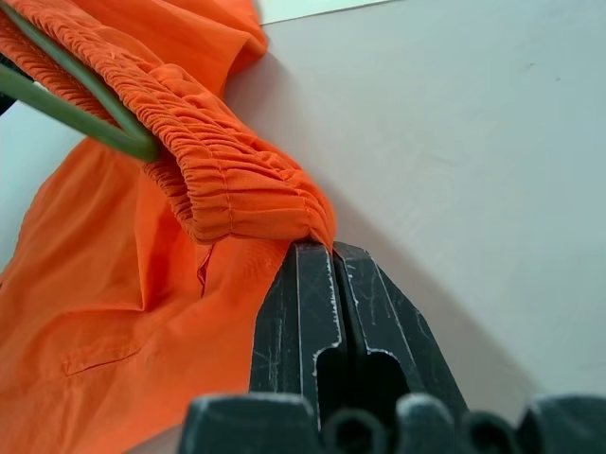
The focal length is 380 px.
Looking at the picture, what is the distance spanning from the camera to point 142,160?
0.092 m

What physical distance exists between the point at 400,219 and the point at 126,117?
0.110 meters

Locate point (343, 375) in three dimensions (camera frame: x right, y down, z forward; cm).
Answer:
(0.7, 2.4, 6.0)

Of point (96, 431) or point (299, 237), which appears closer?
point (299, 237)

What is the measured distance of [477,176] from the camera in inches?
6.00

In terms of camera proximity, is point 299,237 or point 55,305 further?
point 55,305

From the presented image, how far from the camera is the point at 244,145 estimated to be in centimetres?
9.9

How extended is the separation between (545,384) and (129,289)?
0.186 m

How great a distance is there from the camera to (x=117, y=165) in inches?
10.31

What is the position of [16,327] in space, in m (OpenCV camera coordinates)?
(-0.170, 0.061, 0.224)

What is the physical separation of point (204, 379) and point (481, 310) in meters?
0.109

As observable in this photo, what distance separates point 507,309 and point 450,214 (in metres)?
0.044

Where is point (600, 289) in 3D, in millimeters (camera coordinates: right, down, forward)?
(91, 19, 111)

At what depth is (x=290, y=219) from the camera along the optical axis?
0.087 metres

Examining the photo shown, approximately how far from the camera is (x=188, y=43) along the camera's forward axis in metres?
0.210

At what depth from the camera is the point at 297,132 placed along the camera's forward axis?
0.217 m

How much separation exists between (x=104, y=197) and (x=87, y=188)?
0.021 m

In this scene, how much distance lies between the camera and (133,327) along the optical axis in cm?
18.3

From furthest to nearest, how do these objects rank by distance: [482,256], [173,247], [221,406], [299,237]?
[173,247] > [482,256] > [299,237] > [221,406]

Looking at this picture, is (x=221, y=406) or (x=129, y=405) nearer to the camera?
(x=221, y=406)

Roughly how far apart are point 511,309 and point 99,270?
0.211 metres

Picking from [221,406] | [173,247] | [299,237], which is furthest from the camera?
[173,247]

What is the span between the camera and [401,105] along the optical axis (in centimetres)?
19.1
